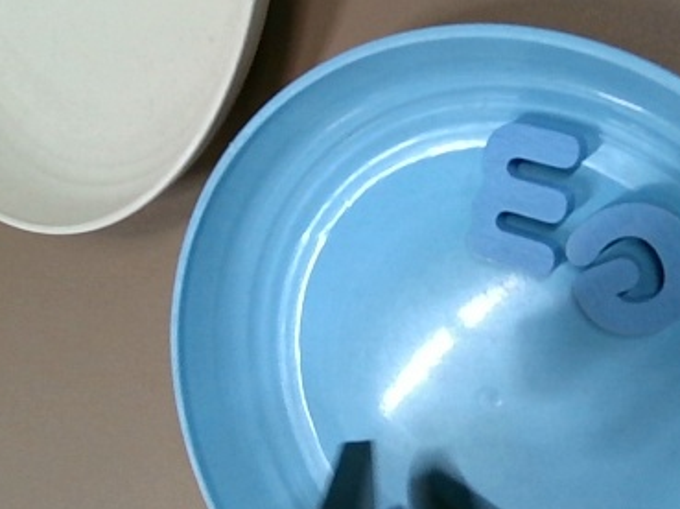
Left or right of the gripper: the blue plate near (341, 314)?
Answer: The answer is left.
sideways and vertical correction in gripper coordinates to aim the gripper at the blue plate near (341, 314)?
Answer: Shift 2 cm to the left and 3 cm up.
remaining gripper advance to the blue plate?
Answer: That'd be 5 cm.
